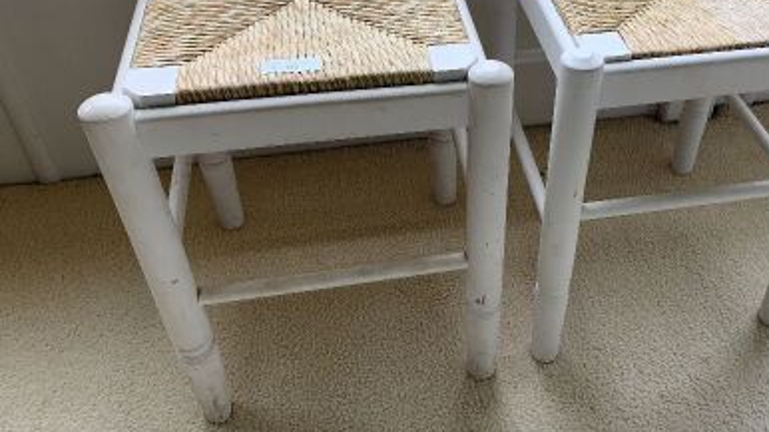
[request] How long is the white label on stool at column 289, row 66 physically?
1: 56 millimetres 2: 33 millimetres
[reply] 1
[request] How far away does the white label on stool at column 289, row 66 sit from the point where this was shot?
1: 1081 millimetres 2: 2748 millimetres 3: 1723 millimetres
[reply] 1
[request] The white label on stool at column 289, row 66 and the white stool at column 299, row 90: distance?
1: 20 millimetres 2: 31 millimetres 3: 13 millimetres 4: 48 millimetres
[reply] 2
